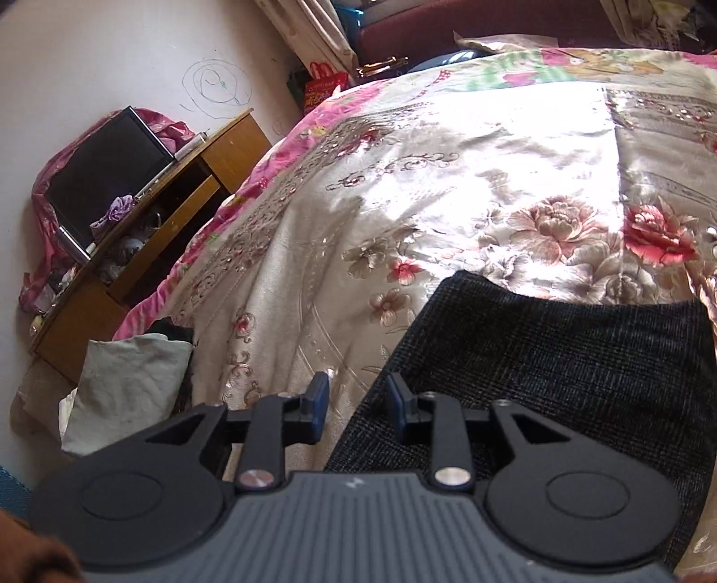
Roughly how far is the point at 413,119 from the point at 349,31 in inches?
69.85

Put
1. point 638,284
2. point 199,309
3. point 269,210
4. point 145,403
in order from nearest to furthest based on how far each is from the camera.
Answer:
point 638,284 → point 145,403 → point 199,309 → point 269,210

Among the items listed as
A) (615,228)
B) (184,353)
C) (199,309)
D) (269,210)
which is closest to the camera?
(615,228)

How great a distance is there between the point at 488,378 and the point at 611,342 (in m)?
0.080

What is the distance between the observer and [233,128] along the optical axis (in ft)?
4.207

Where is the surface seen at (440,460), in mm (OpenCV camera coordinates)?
(18, 33, 63)

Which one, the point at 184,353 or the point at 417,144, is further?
the point at 417,144

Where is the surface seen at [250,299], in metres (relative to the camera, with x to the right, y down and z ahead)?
(-0.134, -0.005, 0.420)

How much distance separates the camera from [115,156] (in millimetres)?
1165

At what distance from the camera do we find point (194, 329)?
49.2 cm

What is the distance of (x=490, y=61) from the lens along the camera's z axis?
75.8cm

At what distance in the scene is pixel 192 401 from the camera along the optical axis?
374 millimetres

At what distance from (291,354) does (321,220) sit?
0.208 m

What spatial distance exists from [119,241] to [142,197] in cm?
25.1

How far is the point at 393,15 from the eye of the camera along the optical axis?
151.5 cm

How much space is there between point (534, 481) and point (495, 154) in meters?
0.475

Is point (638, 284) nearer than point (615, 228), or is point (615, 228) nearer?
point (638, 284)

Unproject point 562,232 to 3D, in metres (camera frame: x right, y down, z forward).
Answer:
(0.209, -0.071, 0.284)

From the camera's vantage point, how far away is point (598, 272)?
0.780ft

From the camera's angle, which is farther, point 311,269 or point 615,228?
point 311,269

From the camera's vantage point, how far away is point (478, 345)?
0.177 metres

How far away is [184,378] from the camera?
42.2 centimetres

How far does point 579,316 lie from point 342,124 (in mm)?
868
